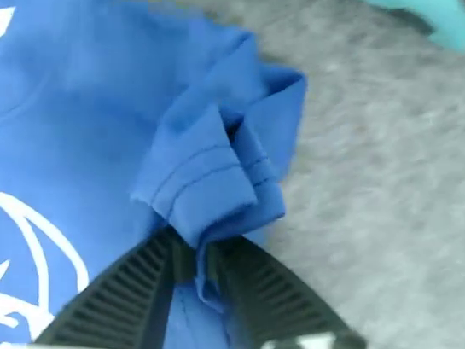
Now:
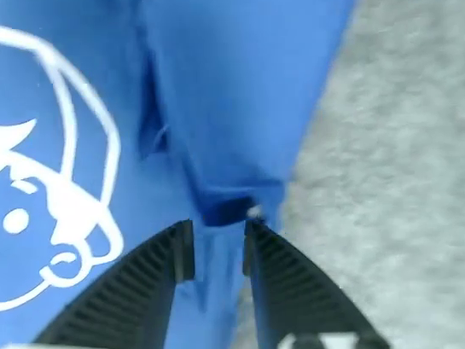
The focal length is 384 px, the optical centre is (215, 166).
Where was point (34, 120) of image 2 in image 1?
[4, 265]
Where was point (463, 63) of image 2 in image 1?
[397, 162]
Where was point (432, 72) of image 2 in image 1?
[368, 174]
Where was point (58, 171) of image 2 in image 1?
[30, 309]
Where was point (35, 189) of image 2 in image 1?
[11, 328]
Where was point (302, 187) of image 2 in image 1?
hidden
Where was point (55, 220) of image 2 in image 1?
out of view
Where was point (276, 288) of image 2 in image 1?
on the gripper
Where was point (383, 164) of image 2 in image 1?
[341, 268]
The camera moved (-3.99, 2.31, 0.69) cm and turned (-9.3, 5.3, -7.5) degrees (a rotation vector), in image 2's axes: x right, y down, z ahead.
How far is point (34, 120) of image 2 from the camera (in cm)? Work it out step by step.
Match in image 1: (4, 265)
Lens distortion: small
With the camera's turn undone = (4, 265) rotated by (9.3, -5.3, 7.5) degrees = (-47, 173)
Shift in x = -47 - 34 = -81 px
Pixels from centre = -47 - 215 = -262 px
Depth = (focal length * move right - pixels from centre * move ahead) / shift = (384 * (-3.99) - (-262) * 0.69) / (-81) = (-1532.16 - (-180.78)) / (-81) = -1351.38 / (-81) = 16.7 cm
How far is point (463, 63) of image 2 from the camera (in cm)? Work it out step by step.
Match in image 1: (397, 162)
Lens distortion: small
With the camera's turn undone = (397, 162) rotated by (9.3, -5.3, 7.5) degrees = (360, 122)
Shift in x = 360 - 463 = -103 px
Pixels from centre = 360 - 215 = 145 px
Depth = (focal length * move right - pixels from centre * move ahead) / shift = (384 * (-3.99) - 145 * 0.69) / (-103) = (-1532.16 - 100.05) / (-103) = -1632.21 / (-103) = 15.8 cm
